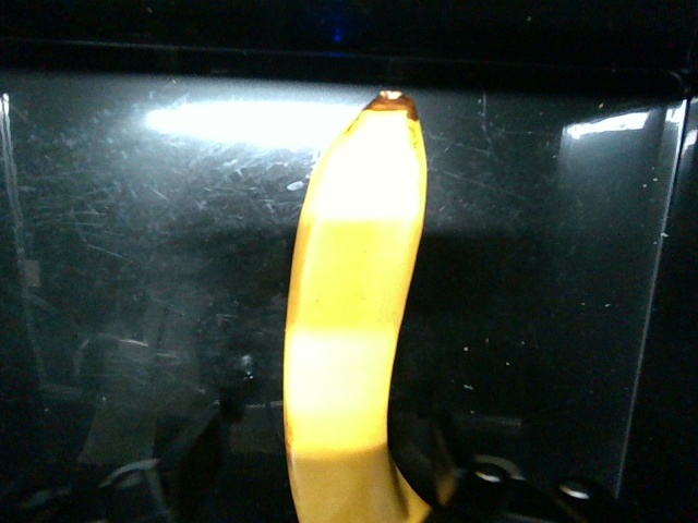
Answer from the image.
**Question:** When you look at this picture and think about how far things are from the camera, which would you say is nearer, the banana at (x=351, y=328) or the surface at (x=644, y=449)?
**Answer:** I'd say the banana at (x=351, y=328).

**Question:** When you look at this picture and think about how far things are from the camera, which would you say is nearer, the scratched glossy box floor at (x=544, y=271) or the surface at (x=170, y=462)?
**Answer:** I'd say the surface at (x=170, y=462).

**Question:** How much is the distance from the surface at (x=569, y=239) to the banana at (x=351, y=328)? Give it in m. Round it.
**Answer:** The distance is about 0.09m.

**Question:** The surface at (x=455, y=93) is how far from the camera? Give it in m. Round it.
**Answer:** About 0.14m.

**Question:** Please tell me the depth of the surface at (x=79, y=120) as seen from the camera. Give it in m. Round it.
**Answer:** Its depth is about 0.14m.

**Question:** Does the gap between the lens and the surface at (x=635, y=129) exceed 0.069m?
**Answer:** yep

